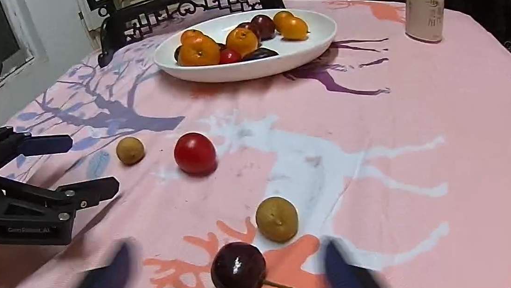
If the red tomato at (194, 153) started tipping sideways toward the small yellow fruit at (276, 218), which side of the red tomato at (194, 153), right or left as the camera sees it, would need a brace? Right
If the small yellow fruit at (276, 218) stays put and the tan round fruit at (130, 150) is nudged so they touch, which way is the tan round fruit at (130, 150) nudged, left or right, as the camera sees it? Right
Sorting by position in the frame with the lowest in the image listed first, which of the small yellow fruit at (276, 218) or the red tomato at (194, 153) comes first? The small yellow fruit
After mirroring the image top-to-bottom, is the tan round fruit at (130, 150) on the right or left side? Left
